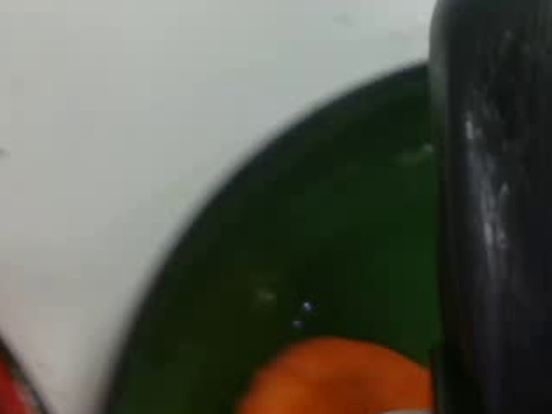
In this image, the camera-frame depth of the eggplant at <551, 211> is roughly 14.5 centimeters.
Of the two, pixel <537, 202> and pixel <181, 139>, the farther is pixel <181, 139>.
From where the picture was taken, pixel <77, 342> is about 30.5 centimeters away.
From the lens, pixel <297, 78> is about 31.6 centimeters away.
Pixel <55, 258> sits 31.0 centimeters from the camera.
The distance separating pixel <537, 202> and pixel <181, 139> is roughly 18.2 centimeters.
